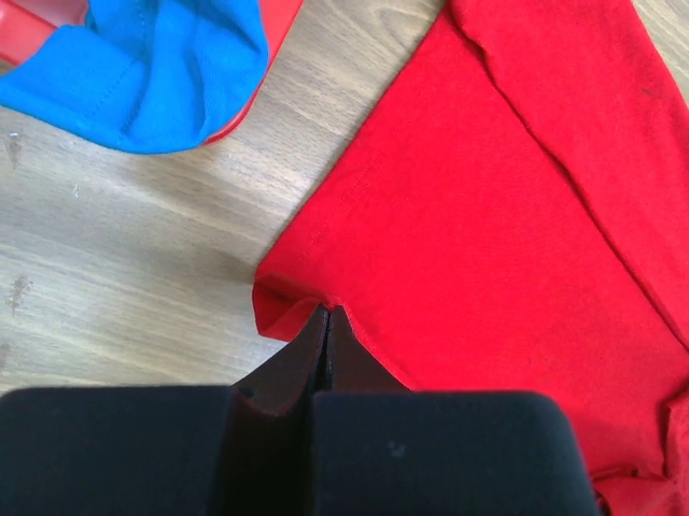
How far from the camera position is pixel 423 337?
253 mm

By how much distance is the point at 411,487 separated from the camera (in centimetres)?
2.9

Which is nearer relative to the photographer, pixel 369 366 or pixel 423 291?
pixel 369 366

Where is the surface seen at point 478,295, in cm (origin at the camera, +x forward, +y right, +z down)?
(26.2, 8.2, 2.0)

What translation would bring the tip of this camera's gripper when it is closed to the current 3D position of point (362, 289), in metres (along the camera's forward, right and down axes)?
(0.082, 0.015, -0.004)

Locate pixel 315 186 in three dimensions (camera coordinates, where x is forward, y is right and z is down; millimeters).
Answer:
(216, -16, -39)

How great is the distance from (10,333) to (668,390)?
45.4 cm

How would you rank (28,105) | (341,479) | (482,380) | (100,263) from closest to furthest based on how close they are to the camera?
(341,479) → (28,105) → (100,263) → (482,380)

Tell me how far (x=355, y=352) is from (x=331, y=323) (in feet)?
0.09

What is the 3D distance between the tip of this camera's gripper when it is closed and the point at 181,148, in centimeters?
7.6

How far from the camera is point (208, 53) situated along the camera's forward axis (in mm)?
114

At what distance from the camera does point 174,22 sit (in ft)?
0.38

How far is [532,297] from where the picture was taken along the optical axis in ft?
0.92

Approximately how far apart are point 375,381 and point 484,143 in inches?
7.95

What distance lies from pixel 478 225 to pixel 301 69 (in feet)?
0.44

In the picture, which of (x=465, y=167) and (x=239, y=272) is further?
(x=465, y=167)

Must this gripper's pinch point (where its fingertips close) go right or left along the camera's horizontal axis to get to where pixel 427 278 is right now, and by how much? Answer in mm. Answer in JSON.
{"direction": "right", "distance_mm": 53}

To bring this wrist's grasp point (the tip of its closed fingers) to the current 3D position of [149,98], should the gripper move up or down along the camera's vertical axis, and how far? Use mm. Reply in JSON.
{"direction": "up", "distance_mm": 58}

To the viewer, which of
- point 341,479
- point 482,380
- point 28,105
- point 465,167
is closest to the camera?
point 341,479

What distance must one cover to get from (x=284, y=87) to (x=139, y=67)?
103 mm

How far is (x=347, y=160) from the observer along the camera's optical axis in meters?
0.22

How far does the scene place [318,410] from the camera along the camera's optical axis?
1.28 inches

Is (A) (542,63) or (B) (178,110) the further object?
(A) (542,63)

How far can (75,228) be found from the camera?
0.18m

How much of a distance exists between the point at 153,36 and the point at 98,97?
0.03 m

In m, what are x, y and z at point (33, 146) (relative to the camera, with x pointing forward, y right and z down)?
(0.171, -0.129, -0.048)

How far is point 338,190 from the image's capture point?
21.9 centimetres
